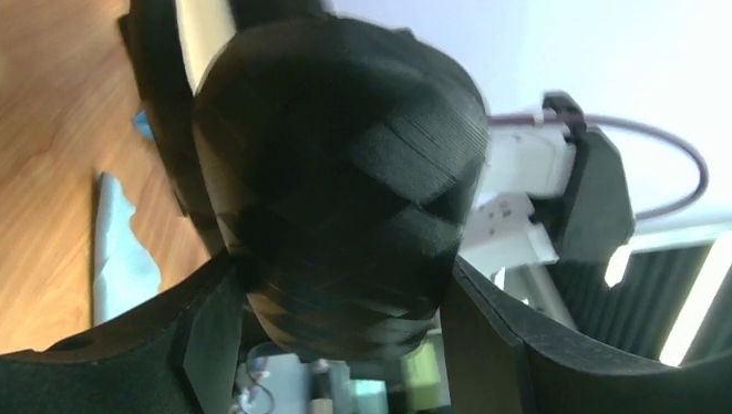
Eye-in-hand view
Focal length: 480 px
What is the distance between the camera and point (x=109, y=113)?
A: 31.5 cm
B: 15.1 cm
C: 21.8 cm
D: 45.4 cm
A
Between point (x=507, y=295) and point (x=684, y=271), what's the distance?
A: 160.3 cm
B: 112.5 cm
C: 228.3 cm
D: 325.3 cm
D
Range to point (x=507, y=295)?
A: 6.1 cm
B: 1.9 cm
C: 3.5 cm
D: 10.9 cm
D
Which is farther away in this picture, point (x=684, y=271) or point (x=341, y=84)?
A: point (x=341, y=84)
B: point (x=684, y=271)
B
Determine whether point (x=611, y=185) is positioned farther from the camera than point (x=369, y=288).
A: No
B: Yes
B
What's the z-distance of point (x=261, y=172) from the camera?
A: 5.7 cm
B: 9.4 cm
B
